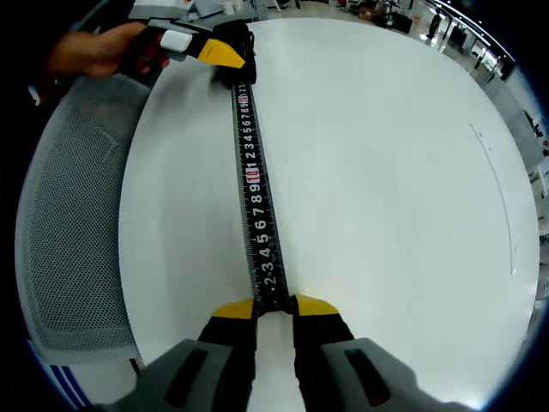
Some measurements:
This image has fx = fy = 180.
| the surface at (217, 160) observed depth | 16 centimetres. |
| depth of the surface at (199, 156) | 17 centimetres. |
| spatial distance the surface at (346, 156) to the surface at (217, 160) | 12 centimetres. |
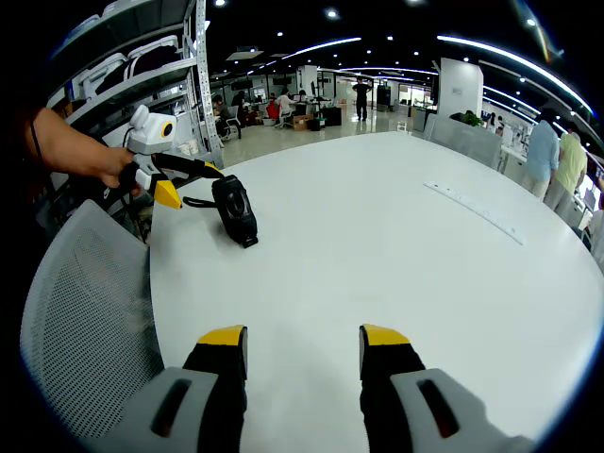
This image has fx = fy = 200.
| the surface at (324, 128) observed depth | 411 centimetres. |
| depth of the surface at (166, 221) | 37 centimetres. |
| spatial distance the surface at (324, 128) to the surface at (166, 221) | 449 centimetres. |
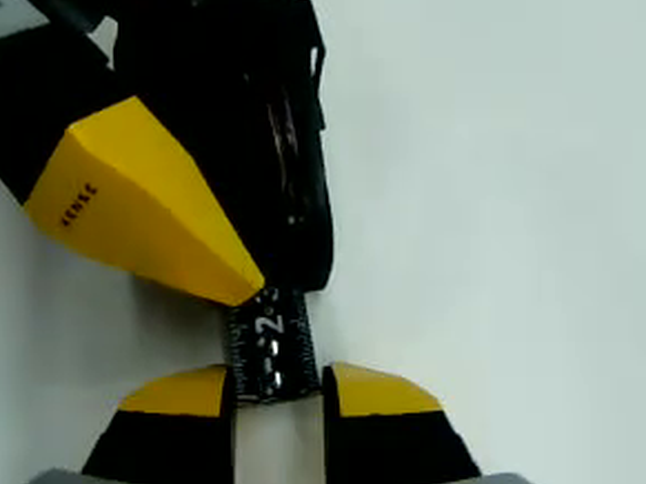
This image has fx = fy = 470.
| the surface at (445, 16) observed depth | 20 centimetres. |
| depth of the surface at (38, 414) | 14 centimetres. |
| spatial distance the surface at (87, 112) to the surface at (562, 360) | 15 centimetres. |
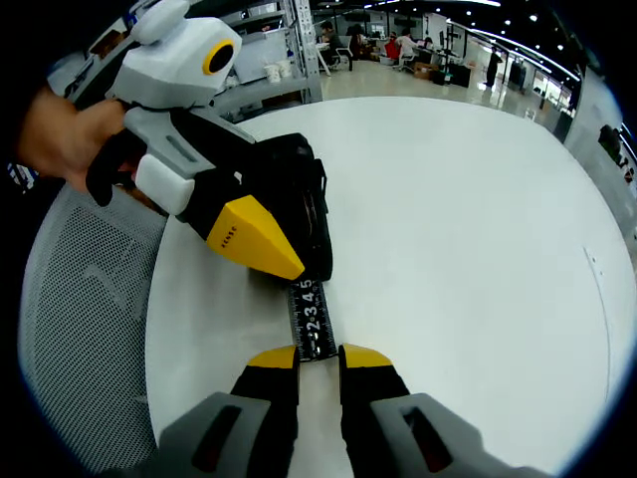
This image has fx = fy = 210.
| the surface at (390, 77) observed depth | 268 centimetres. |
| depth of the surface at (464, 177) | 20 centimetres. |
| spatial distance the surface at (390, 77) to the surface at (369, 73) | 44 centimetres. |
